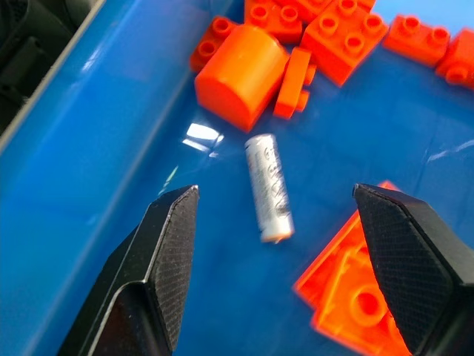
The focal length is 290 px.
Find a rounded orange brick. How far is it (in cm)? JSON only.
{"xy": [238, 75], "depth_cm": 12.4}
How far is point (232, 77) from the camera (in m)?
0.122
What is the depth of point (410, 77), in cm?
16.2
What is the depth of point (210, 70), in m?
0.123
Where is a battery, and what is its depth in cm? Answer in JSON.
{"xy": [268, 187], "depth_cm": 12.8}
